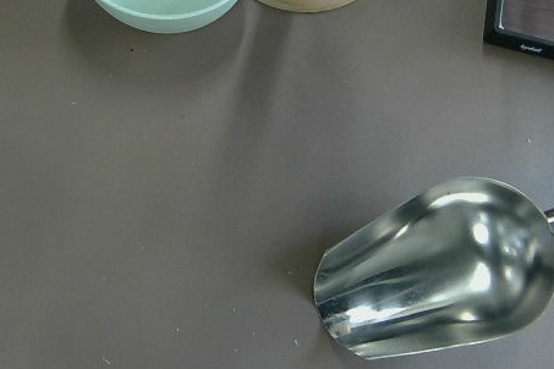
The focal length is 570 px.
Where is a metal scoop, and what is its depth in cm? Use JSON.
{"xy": [454, 269], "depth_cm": 36.0}
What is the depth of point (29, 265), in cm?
36.7
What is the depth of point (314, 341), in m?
0.363
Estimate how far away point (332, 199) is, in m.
0.396
